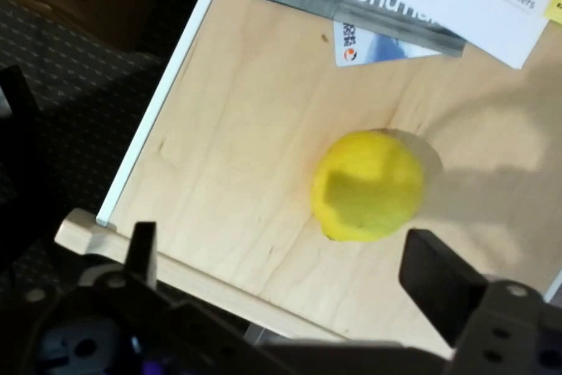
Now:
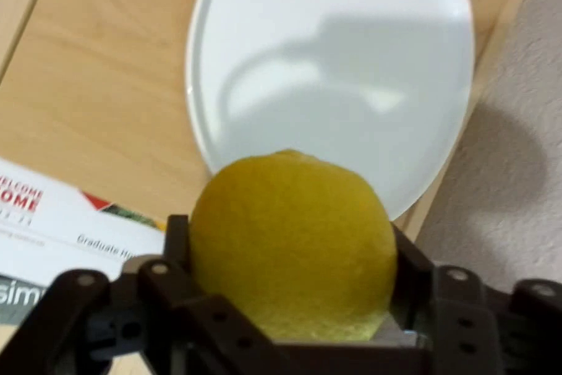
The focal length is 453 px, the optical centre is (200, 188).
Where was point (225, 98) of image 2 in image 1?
out of view
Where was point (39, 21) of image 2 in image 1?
out of view
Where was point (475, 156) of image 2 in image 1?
out of view
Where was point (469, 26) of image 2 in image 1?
out of view
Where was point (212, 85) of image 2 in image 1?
out of view
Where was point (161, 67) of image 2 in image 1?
out of view
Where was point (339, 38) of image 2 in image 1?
out of view
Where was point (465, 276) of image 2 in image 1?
on the gripper
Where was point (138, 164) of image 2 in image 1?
out of view
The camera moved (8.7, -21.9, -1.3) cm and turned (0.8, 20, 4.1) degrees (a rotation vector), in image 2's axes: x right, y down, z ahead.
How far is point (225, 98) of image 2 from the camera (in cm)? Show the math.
Match in image 1: out of view, so can't triangulate
Estimated depth: about 32.7 cm
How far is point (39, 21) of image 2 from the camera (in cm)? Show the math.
Match in image 1: out of view, so can't triangulate
Estimated depth: about 27.4 cm
